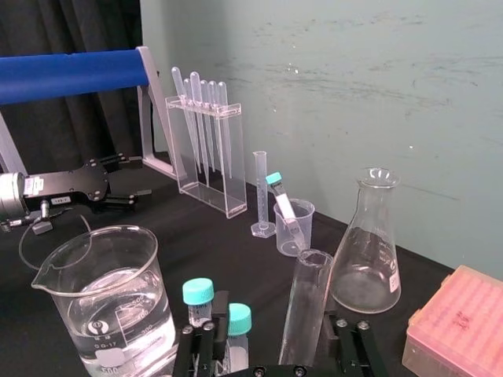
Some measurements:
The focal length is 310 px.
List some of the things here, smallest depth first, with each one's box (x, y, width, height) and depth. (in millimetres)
1. clear glass cylinder: [278, 249, 54, 117], 161 mm
2. glass beaker: [31, 225, 144, 152], 236 mm
3. pink pipette tip box: [402, 265, 101, 112], 257 mm
4. glass beaker: [330, 168, 71, 145], 338 mm
5. clear plastic cup: [274, 199, 41, 58], 434 mm
6. clear graduated cylinder: [251, 151, 25, 87], 492 mm
7. clear test tube rack: [166, 96, 81, 122], 520 mm

